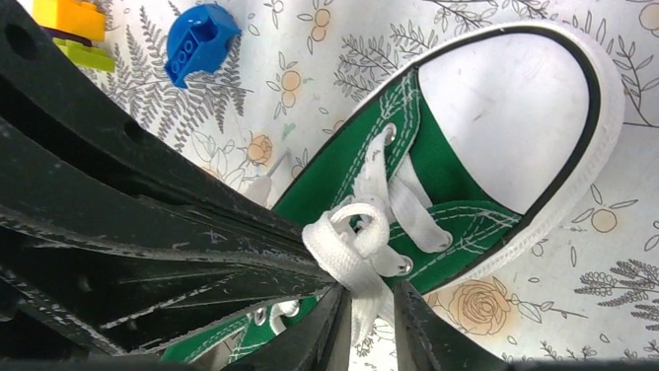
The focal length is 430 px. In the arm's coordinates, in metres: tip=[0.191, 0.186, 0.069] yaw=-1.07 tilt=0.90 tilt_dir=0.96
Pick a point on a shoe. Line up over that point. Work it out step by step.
Shoe: pixel (464, 158)
Going straight down, the gripper lands at: (371, 290)
Offset right in the image ≈ 0.025 m
Offset up in the image ≈ 0.046 m
Image right, in the arm's axes = (cos(yaw), sin(yaw)) = (cos(-1.07), sin(-1.07)) = (0.480, -0.877)
Image up, in the arm's axes = (-sin(yaw), cos(yaw)) = (0.877, 0.480)
Move = offset right × image right + offset up × image up = 0.025 × (0.480, -0.877) + 0.046 × (0.877, 0.480) = (0.052, 0.000) m
Target = tip + move = (0.191, 0.186) + (0.052, 0.000) = (0.243, 0.186) m
Length of the move = √(0.052² + 0.000²) = 0.052 m
Lined up before moving (within 0.02 m)? 0.052 ≥ 0.02, so no
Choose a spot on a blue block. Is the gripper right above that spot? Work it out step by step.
Blue block: pixel (202, 31)
Going straight down, the gripper lands at: (371, 290)
Offset right in the image ≈ -0.138 m
Offset up in the image ≈ 0.128 m
Image right, in the arm's axes = (cos(yaw), sin(yaw)) = (cos(-1.07), sin(-1.07)) = (0.480, -0.877)
Image up, in the arm's axes = (-sin(yaw), cos(yaw)) = (0.877, 0.480)
Move = offset right × image right + offset up × image up = -0.138 × (0.480, -0.877) + 0.128 × (0.877, 0.480) = (0.046, 0.182) m
Target = tip + move = (0.191, 0.186) + (0.046, 0.182) = (0.237, 0.368) m
Length of the move = √(0.046² + 0.182²) = 0.188 m
Lined up (within 0.02 m)? 0.188 ≥ 0.02, so no
